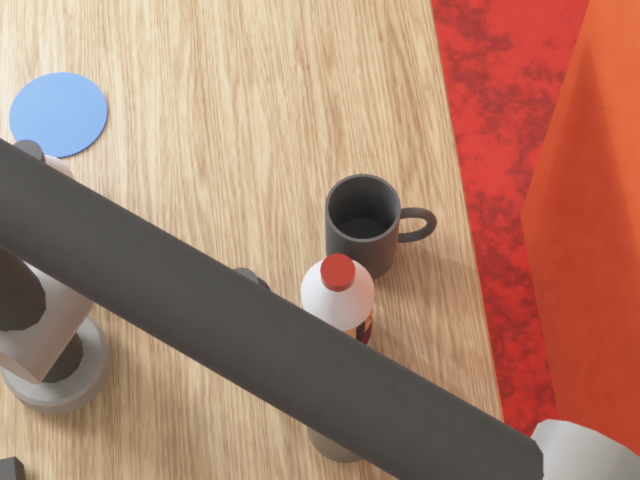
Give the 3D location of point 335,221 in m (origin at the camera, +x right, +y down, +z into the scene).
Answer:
(0.015, -0.018, 1.183)

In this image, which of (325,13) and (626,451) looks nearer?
(626,451)

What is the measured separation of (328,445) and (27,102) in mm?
498

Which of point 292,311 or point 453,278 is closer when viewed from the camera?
point 292,311

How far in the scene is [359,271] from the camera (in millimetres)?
1050

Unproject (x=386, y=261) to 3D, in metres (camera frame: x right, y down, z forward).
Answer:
(0.064, 0.021, 1.158)

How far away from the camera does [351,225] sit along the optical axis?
47.33 inches

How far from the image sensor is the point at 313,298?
1.043 m

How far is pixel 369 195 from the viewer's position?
115.6 centimetres

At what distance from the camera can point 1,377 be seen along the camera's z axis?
1145 mm

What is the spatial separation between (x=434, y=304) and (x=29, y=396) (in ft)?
1.290

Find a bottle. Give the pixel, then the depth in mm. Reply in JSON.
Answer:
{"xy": [340, 295], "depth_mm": 1029}

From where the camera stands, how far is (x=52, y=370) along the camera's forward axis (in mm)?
1078

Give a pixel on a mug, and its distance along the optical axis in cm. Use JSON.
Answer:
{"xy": [369, 218], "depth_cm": 120.2}

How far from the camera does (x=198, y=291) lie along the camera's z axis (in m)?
0.690

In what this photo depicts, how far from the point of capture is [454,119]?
7.018 ft

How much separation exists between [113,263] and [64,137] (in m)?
0.583

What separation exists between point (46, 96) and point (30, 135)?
4.9cm

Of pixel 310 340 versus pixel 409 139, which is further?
pixel 409 139
